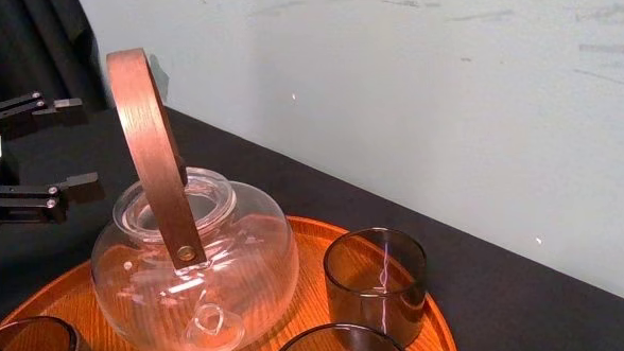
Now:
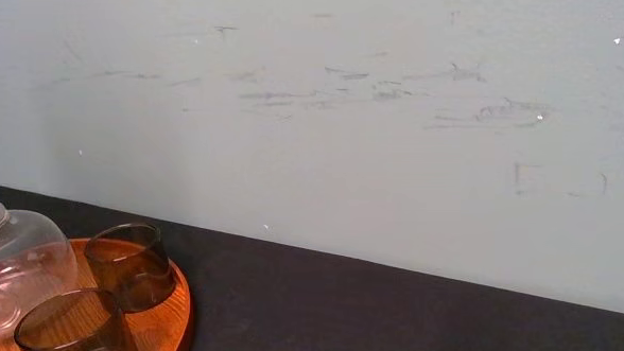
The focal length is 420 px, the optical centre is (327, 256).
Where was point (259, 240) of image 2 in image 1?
[526, 258]
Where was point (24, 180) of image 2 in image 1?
[224, 118]
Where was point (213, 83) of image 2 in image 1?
[536, 19]
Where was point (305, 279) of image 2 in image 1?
out of view
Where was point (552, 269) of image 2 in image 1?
out of view
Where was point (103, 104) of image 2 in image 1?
[340, 38]
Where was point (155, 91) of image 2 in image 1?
[425, 26]
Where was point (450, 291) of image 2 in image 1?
out of view
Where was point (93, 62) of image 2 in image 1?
out of view
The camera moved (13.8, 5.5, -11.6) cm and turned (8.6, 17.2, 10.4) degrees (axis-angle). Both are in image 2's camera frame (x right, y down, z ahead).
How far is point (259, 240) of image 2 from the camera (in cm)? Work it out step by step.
Match in image 1: (526, 258)
Lens distortion: small
Without the rotation = (526, 258) rotated by (-8.6, -17.2, -10.4) degrees = (391, 296)
Shift in x = 391 - 259 = 132 px
Pixels from centre = 391 - 327 = 64 px
Depth = (focal length * move right - pixels from centre * move ahead) / shift = (420 * 13.8 - 64 * (-11.6)) / 132 = (5796 - (-742.4)) / 132 = 6538.4 / 132 = 49.5 cm
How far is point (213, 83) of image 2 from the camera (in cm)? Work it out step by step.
Match in image 1: (536, 19)
Lens distortion: small
Without the rotation = (536, 19) rotated by (-8.6, -17.2, -10.4) degrees = (354, 93)
Shift in x = 354 - 213 = 141 px
Pixels from centre = 354 - 327 = 27 px
Depth = (focal length * move right - pixels from centre * move ahead) / shift = (420 * 13.8 - 27 * (-11.6)) / 141 = (5796 - (-313.2)) / 141 = 6109.2 / 141 = 43.3 cm
